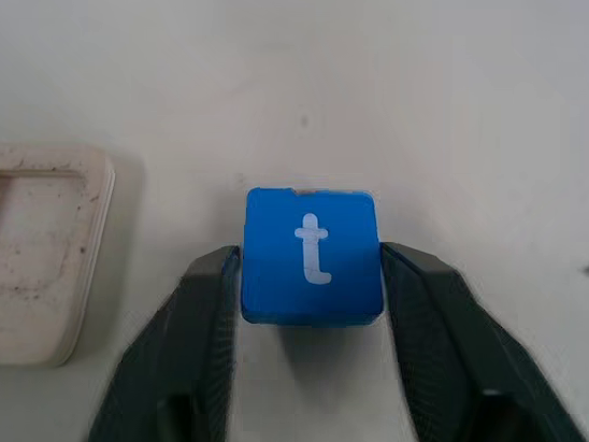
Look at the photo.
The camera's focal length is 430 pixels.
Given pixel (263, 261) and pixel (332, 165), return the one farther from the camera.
Pixel (332, 165) lies farther out.
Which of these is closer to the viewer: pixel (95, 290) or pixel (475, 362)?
Should be pixel (475, 362).
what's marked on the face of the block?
It has a white lowercase letter t on it.
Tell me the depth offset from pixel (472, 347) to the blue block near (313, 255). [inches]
1.4 inches behind.
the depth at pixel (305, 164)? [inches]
Around 5.1 inches.
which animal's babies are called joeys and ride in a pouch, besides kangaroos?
Koalas are one example, since their joeys also grow in a pouch.
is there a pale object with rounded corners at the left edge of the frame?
Yes, partly in view.
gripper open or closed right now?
It's closed on the block, with a finger against each side.
